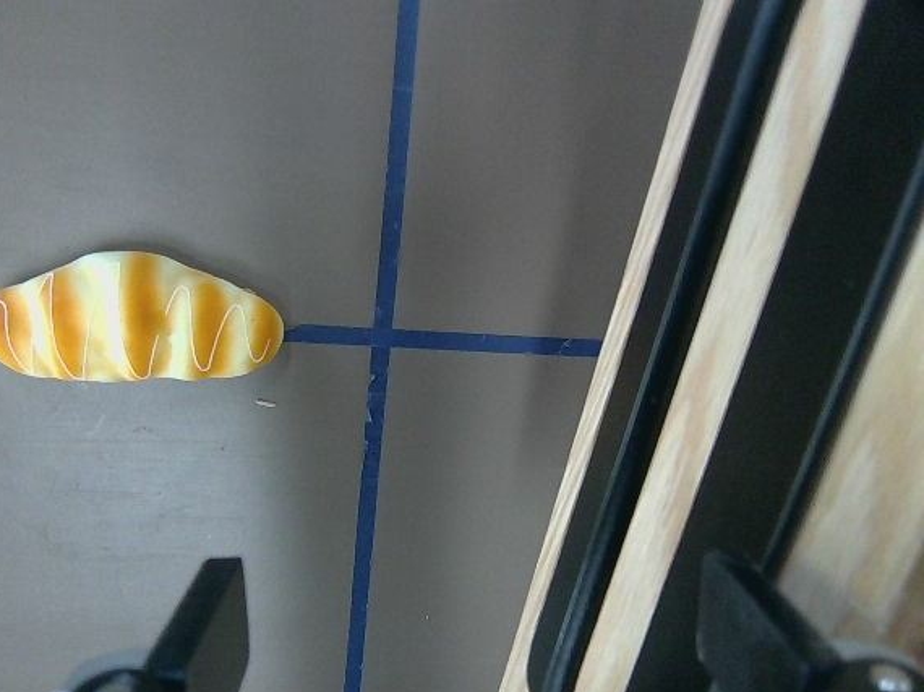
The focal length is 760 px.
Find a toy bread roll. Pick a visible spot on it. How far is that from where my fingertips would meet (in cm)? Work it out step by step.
Where the fingertips would meet: pixel (473, 570), depth ≈ 15.9 cm
Toy bread roll: pixel (115, 315), depth ≈ 31.9 cm
Ahead = object depth − fingertip depth = 31.9 − 15.9 = 16.0 cm
Right of the fingertips ≈ -13.9 cm
Down from the fingertips ≈ -6.9 cm
Straight-line distance = √(ahead² + right² + down²) = √(16.0² + (-13.9)² + (-6.9)²) = 22.3 cm
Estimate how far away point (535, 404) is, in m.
0.397
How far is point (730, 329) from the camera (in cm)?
14.7
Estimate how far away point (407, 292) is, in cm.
36.8
